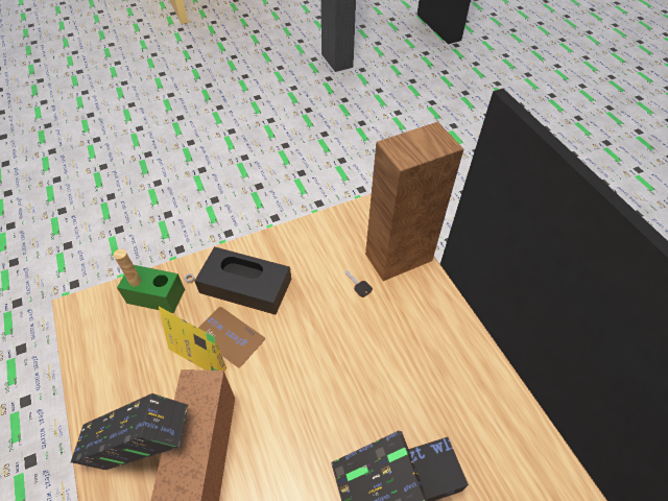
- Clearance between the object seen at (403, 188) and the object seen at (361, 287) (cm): 2.1
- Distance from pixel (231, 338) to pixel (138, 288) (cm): 14.3
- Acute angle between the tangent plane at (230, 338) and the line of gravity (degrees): 90
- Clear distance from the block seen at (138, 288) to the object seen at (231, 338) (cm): 4.4
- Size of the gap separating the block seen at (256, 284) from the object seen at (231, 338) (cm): 1.1
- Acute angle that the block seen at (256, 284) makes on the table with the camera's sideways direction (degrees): 18
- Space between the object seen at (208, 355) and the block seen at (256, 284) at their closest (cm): 7.6
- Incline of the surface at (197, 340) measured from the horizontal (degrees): 79
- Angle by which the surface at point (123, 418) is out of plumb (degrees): 46
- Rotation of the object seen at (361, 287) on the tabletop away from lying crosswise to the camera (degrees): 52
